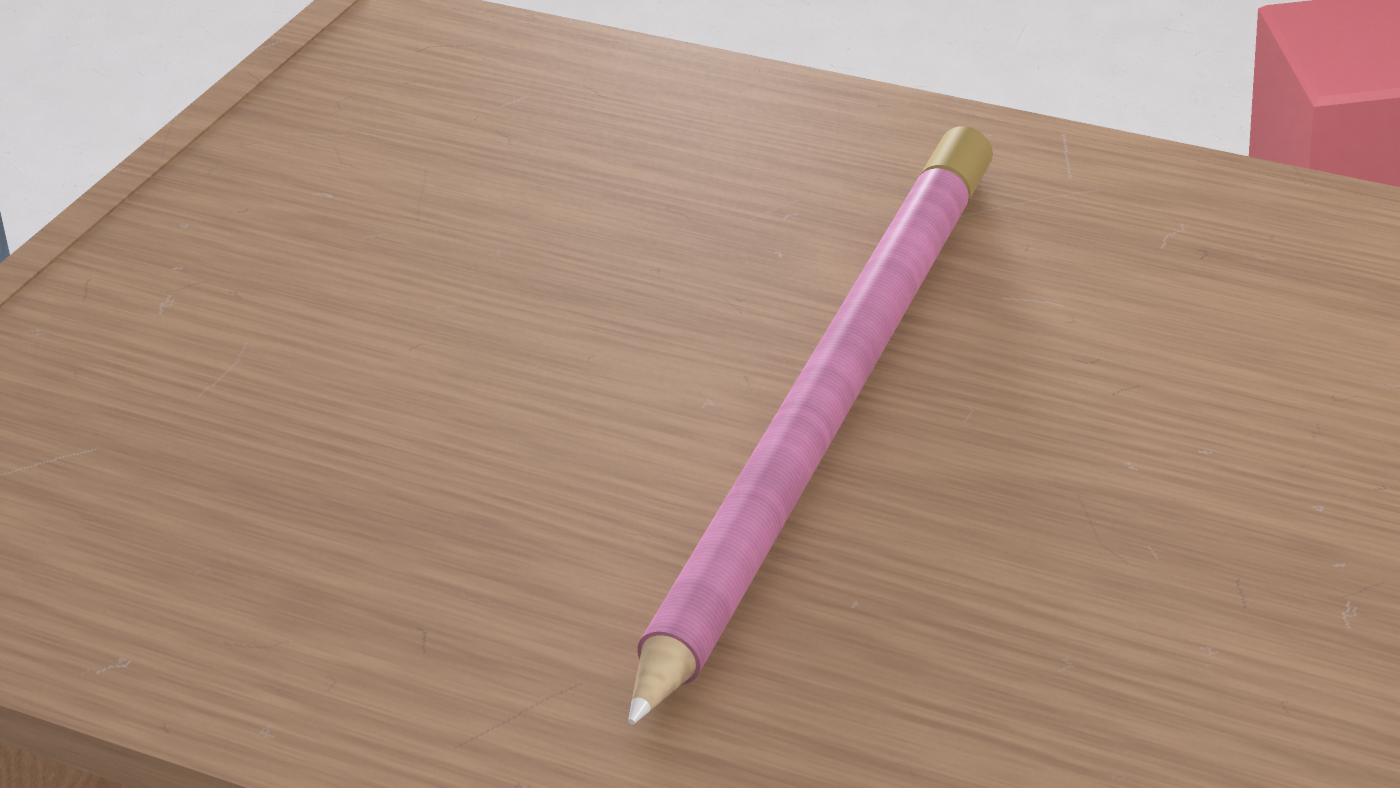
(1) When you look at this photo, can you tell me which of the two, the point at <579, 283> or the point at <717, 683>, is positioned farther away from the camera that took it?
Solution: point at <579, 283>
(2) Which is closest to the camera between the point at <1067, 655> and the point at <1252, 9>?
Solution: point at <1067, 655>
(3) How far is the point at <1242, 455> from the point at <1067, 655> (mm)? Just the number.
Solution: 45
(4) What's the spatial distance between the pen at pixel <805, 424> and the point at <717, 683> (mm)? Just the number.
Solution: 42
